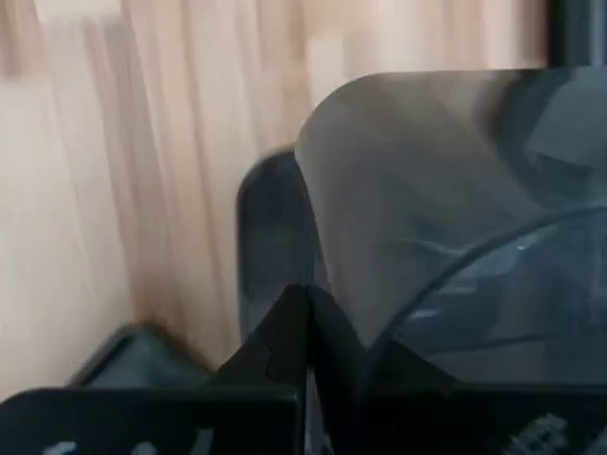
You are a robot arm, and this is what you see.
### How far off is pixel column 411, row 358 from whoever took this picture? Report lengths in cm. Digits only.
6.8

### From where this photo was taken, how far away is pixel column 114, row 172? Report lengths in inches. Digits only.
8.3

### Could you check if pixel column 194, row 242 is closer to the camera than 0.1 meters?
No.

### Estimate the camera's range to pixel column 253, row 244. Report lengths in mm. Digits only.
236

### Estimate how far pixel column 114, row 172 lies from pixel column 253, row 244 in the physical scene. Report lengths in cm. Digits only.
8.5

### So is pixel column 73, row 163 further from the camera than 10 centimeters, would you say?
Yes.

